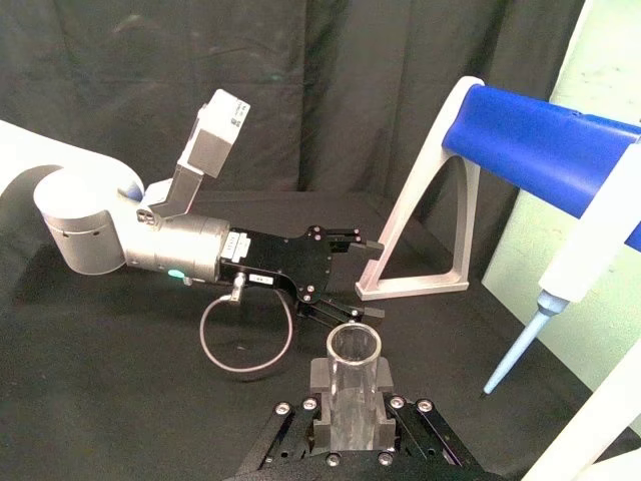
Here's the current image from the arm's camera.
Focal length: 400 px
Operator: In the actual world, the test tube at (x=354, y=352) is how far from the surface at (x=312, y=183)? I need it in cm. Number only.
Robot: 71.1
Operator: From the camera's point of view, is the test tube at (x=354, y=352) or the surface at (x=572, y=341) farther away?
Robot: surface at (x=572, y=341)
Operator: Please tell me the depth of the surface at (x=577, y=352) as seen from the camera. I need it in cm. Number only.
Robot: 76.8
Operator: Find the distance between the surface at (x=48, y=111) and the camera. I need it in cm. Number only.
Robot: 67.0
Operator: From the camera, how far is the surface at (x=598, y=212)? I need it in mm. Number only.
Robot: 241
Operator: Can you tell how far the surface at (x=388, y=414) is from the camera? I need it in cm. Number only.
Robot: 13.6
